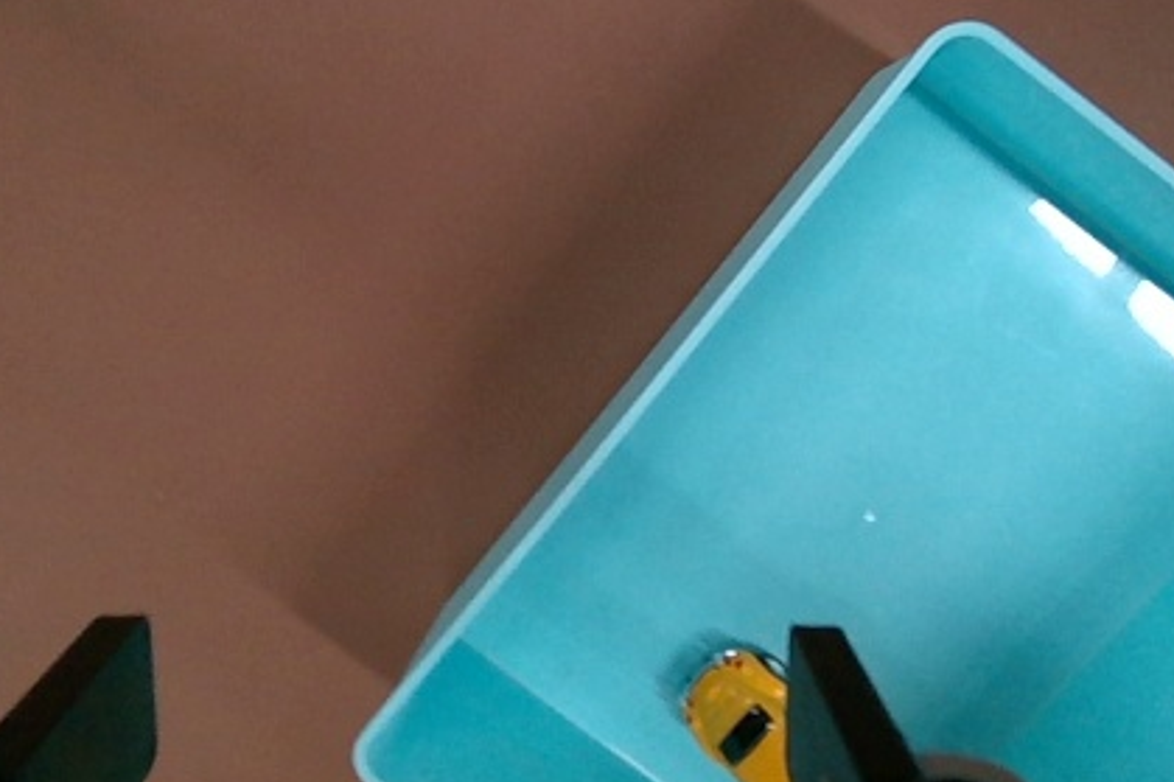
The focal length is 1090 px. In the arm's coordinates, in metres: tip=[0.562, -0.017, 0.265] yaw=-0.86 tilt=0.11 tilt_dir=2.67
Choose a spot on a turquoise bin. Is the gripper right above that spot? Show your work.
Turquoise bin: pixel (1001, 410)
Going straight down, the gripper lands at: (582, 300)
Error right in the picture ≈ 0.161 m
Error up in the picture ≈ -0.041 m
Picture right, in the arm's axes = (cos(yaw), sin(yaw)) = (cos(-0.86), sin(-0.86)) = (0.652, -0.758)
Picture up, in the arm's axes = (-sin(yaw), cos(yaw)) = (0.758, 0.652)
Move = error right × picture right + error up × picture up = 0.161 × (0.652, -0.758) + (-0.041) × (0.758, 0.652) = (0.074, -0.149) m
Goal = tip + move = (0.562, -0.017) + (0.074, -0.149) = (0.636, -0.166) m
Distance to move = √(0.074² + (-0.149)²) = 0.166 m
Lined up (within 0.02 m)? 0.166 ≥ 0.02, so no
